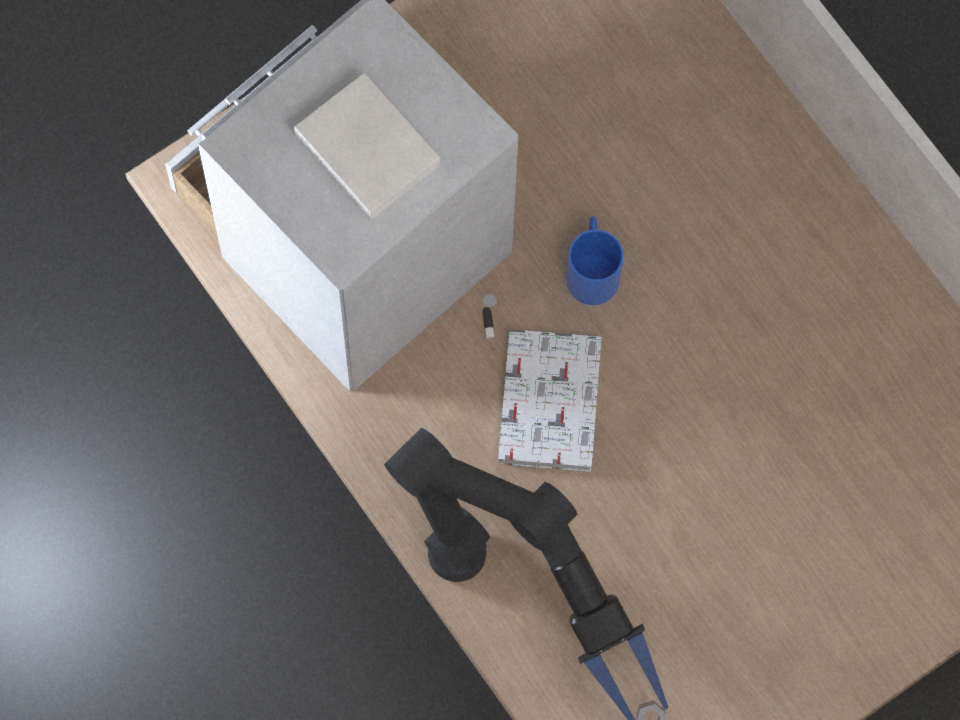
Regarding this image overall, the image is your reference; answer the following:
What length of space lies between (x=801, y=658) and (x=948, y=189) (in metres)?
0.719

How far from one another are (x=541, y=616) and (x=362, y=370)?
0.451 m

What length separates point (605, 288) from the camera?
480.8 cm

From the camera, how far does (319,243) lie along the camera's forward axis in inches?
172.81

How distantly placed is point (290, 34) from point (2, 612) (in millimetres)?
1135

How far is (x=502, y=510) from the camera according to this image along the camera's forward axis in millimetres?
4472

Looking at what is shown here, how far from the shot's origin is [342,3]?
5667 mm

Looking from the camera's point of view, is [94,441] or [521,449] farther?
[94,441]

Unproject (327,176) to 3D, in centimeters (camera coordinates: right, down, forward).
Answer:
(-21.0, -25.2, 441.8)

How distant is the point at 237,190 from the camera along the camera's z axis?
4441mm

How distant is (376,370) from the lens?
15.882 ft

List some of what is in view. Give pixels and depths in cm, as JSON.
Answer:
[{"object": "book", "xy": [550, 400], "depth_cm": 480.1}, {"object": "plug", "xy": [488, 322], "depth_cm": 485.2}]

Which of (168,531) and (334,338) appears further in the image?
(168,531)

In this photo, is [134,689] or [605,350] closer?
[605,350]

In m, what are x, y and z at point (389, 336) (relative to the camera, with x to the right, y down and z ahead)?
(-0.134, -0.035, 4.743)

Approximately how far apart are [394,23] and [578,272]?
0.589 m

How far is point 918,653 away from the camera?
4723mm

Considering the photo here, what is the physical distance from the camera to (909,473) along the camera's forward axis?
480.3 centimetres
